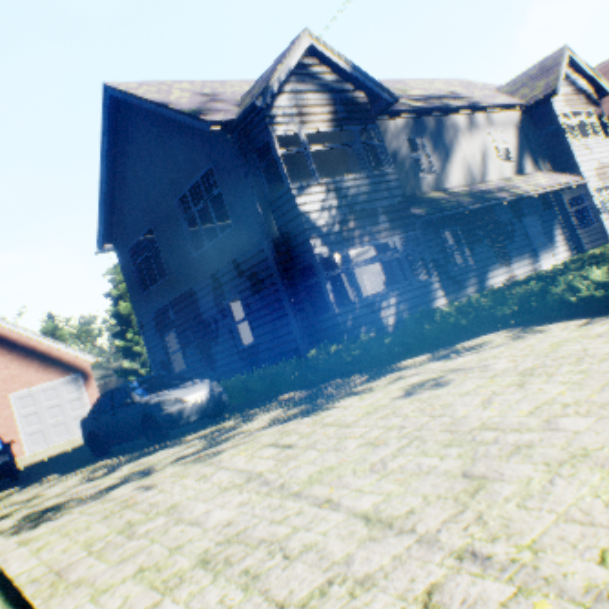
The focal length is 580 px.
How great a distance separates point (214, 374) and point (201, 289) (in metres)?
2.95

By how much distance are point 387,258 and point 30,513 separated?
10873mm

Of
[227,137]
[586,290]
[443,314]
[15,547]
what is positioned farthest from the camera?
[227,137]

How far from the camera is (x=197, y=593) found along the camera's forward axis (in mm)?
4393

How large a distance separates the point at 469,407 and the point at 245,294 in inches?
417

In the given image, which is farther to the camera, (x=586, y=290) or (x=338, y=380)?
(x=338, y=380)

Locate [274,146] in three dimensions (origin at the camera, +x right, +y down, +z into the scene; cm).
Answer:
(-83, -422, 1521)

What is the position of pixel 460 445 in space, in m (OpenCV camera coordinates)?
(1.53, 1.38, 5.97)

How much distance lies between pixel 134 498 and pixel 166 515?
1.18m

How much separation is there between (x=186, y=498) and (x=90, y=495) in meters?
3.13

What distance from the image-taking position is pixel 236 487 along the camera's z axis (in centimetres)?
666

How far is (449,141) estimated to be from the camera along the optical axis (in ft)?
70.8

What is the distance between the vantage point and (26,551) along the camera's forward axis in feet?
21.3

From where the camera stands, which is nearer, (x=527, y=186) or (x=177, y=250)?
(x=177, y=250)

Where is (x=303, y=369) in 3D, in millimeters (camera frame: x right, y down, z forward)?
(-58, 1585, 14903)

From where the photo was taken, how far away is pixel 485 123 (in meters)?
23.3

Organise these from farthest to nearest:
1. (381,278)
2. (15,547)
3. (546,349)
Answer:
(381,278)
(546,349)
(15,547)

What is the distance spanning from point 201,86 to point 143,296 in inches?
327

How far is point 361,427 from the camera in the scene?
770 cm

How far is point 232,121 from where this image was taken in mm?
15466

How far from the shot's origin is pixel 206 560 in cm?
492

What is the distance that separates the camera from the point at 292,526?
514 cm

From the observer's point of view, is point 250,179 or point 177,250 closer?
point 250,179
